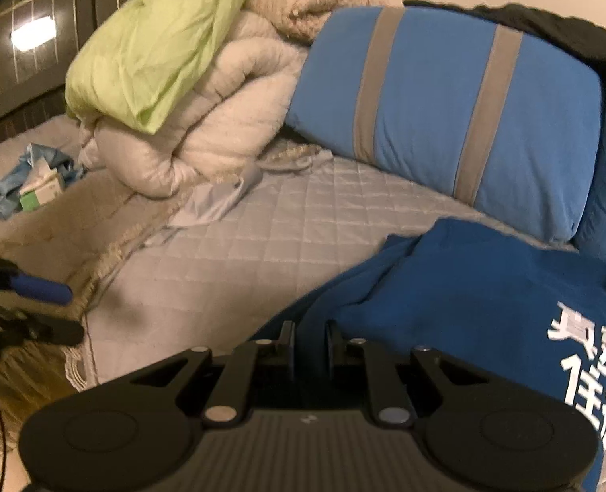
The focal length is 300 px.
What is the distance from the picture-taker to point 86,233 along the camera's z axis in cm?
44.1

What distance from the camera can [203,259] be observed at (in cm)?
34.6

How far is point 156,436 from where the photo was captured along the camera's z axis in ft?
0.144

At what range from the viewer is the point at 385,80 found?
1.397 feet

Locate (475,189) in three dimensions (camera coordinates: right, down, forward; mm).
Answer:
(263, -90, 394)

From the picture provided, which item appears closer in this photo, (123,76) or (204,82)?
(123,76)

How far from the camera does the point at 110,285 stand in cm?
31.5

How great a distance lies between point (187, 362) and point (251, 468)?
4.7 centimetres

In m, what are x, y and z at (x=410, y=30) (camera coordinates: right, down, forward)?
(0.177, -0.365, 0.376)

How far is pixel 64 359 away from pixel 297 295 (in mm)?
274

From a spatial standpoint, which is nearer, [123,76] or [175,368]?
[175,368]

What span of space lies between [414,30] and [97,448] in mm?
569

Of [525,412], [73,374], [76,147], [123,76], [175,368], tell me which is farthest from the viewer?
[76,147]

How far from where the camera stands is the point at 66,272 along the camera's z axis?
0.371 metres

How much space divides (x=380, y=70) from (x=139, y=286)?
487mm

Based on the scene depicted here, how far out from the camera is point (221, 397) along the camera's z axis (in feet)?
0.197

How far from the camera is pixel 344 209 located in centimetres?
42.9

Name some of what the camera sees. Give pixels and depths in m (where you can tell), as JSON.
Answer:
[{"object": "shirt", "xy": [468, 299]}, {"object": "duvet", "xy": [197, 140], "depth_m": 0.484}]
